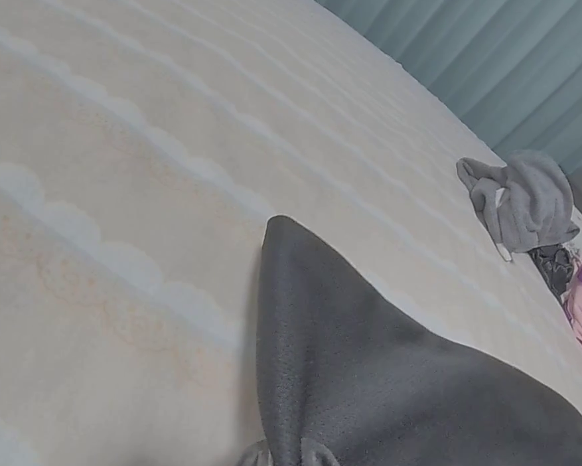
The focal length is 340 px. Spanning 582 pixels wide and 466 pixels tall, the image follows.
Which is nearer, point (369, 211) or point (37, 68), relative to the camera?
point (37, 68)

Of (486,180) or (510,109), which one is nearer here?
(486,180)

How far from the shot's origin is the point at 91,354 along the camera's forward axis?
3.74 inches

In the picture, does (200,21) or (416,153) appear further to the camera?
(416,153)

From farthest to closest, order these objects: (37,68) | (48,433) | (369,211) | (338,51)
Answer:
(338,51), (369,211), (37,68), (48,433)

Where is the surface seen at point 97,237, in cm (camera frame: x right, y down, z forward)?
(-7.4, 0.0, 12.2)

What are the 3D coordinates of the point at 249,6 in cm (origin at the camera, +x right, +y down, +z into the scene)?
(-6.1, -34.4, 47.6)

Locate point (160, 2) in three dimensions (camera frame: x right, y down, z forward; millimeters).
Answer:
(-131, -238, 307)

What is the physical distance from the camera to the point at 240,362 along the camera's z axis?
123 millimetres

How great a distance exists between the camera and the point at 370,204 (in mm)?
262

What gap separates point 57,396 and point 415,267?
0.749ft

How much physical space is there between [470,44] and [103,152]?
1.596 metres

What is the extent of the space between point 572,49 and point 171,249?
1784 mm

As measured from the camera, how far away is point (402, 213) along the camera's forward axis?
0.944ft

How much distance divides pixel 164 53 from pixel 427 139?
43.5 centimetres

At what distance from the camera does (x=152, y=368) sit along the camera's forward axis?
0.104 m

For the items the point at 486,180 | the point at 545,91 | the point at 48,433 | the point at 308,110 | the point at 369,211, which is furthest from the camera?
the point at 545,91

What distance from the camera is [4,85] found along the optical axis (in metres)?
0.138

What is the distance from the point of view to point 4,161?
0.381 feet

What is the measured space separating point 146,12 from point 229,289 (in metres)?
0.284

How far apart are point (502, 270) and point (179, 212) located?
36.8 centimetres

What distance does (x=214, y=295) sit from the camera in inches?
5.35

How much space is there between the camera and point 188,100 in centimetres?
21.5
